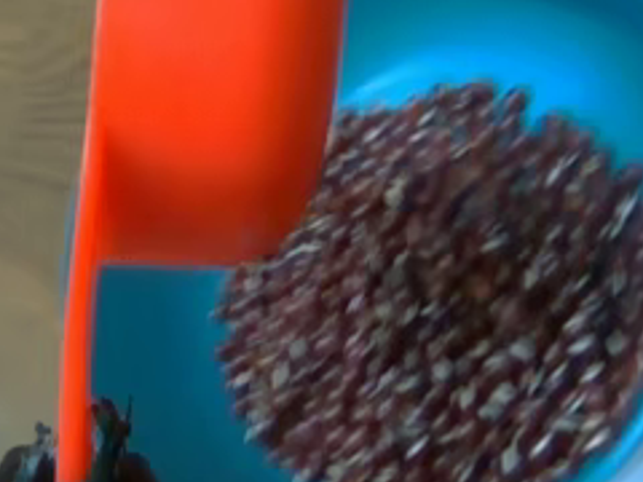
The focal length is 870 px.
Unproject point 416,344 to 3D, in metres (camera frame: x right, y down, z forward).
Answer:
(0.022, 0.025, 0.231)

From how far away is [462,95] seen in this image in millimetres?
259

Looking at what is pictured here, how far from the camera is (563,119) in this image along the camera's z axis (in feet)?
0.804

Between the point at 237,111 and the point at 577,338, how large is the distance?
0.474 ft

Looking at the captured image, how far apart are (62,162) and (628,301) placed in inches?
11.55

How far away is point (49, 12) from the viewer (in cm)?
48.0

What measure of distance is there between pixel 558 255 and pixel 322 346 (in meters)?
0.063

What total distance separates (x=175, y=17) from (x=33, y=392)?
13.27 inches

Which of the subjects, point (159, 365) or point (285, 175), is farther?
point (159, 365)

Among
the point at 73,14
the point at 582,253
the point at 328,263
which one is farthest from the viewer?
the point at 73,14

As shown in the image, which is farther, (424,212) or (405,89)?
(405,89)

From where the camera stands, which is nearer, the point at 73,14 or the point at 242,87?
the point at 242,87

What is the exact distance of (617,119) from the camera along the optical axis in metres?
0.235

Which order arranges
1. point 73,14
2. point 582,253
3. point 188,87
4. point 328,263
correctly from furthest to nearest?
1. point 73,14
2. point 328,263
3. point 582,253
4. point 188,87

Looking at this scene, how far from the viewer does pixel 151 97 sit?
3.76 inches

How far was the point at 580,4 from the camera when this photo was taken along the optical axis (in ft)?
0.728

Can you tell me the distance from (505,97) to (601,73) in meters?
0.028

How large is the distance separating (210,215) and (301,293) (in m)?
0.153

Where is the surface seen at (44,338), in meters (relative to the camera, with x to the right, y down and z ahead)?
(-0.130, 0.047, 0.400)

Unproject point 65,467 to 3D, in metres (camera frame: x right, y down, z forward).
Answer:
(-0.022, 0.020, 0.075)

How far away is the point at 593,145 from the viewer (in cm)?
23.9

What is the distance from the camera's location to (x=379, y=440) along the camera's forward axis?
230mm

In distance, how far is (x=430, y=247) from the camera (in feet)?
0.790
